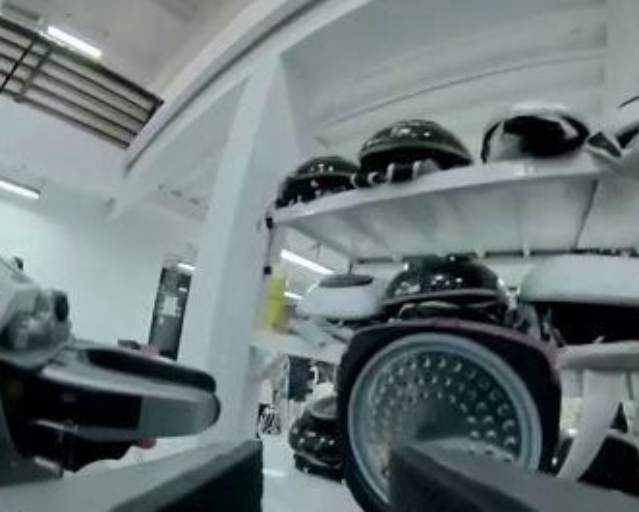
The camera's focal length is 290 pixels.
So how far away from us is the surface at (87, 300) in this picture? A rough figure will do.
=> Its depth is about 3.3 metres.
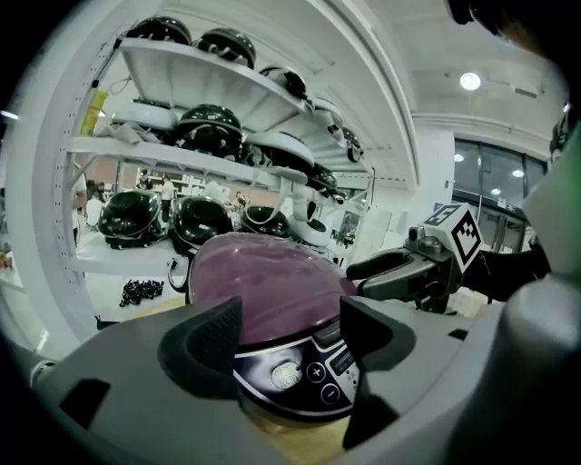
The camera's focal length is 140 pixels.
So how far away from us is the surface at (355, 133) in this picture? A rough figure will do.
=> Its depth is about 2.0 metres.
